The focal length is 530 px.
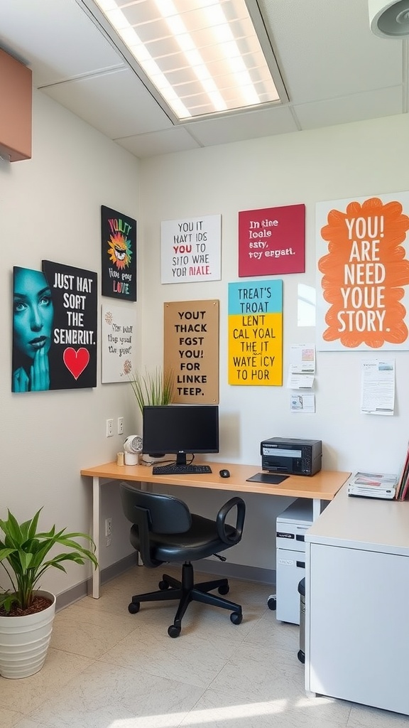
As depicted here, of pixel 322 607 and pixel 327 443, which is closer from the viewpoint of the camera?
pixel 322 607

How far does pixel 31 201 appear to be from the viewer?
277 centimetres

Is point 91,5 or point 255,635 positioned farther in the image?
point 255,635

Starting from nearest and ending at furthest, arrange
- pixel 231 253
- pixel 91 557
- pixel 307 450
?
1. pixel 91 557
2. pixel 307 450
3. pixel 231 253

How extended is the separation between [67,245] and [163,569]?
2.22 metres

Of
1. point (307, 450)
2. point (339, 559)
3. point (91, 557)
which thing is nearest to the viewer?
point (339, 559)

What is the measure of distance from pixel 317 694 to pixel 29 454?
68.2 inches

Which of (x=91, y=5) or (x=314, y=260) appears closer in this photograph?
(x=91, y=5)

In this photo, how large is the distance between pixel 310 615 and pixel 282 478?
861 millimetres

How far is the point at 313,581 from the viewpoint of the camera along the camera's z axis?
2180 mm

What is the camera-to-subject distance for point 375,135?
312cm

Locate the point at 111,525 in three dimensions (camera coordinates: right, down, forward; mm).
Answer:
(-600, 1046, 3449)

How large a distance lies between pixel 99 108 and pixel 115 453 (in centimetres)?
210

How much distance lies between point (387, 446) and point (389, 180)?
154 centimetres

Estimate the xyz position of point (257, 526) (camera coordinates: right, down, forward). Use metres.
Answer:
(0.34, 1.05, 3.44)

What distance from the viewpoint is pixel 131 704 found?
2154mm

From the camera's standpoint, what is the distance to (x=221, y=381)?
3.53m

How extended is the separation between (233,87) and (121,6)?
827 millimetres

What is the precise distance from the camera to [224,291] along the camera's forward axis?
3.53 meters

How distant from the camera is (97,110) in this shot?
3.05 m

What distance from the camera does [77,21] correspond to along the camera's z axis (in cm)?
225

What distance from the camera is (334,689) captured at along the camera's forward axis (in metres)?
2.15

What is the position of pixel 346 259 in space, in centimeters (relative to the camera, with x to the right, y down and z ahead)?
(85, -62, 317)
